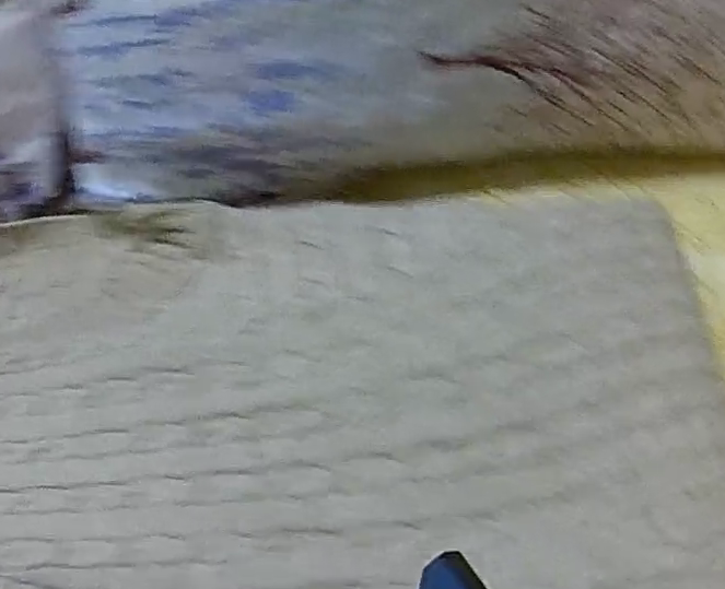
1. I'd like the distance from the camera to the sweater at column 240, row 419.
0.202 m
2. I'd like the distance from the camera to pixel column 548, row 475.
0.177 m
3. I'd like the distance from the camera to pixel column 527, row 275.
0.221 m
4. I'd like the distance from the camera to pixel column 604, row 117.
0.242 m
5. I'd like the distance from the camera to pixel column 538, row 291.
0.216 m
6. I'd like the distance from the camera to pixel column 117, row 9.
0.220 m
